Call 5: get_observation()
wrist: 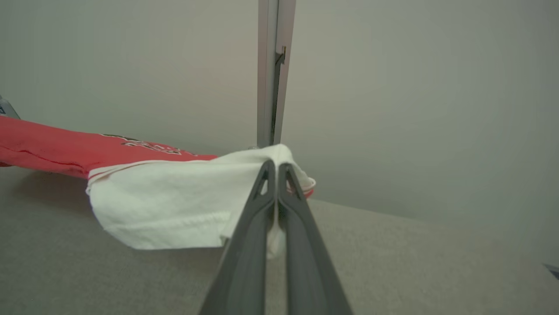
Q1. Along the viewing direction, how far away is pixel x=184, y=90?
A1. 53.3 cm.

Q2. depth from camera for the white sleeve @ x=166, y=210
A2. 14.0 cm.

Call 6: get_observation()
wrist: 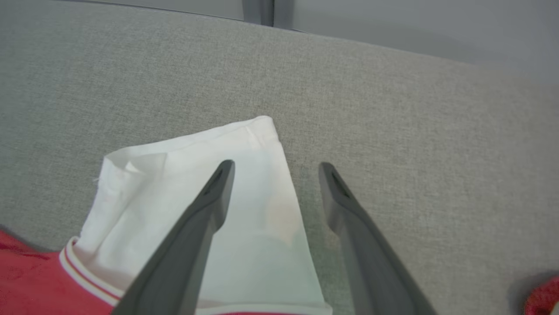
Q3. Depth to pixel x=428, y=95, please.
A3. 17.8 cm.

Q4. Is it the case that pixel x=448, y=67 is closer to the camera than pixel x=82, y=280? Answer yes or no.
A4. No.

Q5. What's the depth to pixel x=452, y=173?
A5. 15.9 cm.

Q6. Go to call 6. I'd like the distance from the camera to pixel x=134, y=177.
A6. 13.7 cm.

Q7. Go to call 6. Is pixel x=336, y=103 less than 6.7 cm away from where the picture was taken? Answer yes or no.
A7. No.

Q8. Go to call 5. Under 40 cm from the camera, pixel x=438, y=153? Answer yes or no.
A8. No.

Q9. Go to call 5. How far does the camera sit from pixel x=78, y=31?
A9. 49.6 cm.

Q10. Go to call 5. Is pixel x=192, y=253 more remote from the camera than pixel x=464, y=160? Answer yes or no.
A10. No.

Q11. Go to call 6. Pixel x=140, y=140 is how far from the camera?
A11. 15.2 cm.

